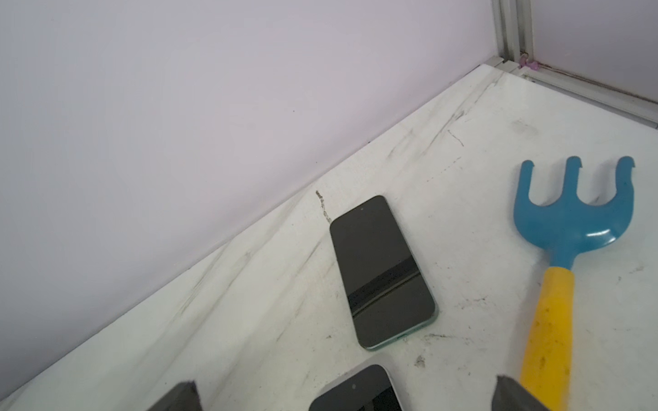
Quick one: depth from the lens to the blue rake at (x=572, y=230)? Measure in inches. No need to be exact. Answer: Roughly 8 inches.
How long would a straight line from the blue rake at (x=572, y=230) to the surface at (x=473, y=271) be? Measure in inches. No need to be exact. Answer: Just about 3 inches.
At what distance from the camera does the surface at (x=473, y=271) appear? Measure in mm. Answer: Around 246 millimetres.
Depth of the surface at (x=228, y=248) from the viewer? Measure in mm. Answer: 439 millimetres, roughly.
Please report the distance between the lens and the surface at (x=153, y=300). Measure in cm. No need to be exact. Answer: Close to 45 centimetres.
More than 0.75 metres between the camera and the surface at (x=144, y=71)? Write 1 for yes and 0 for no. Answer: 0
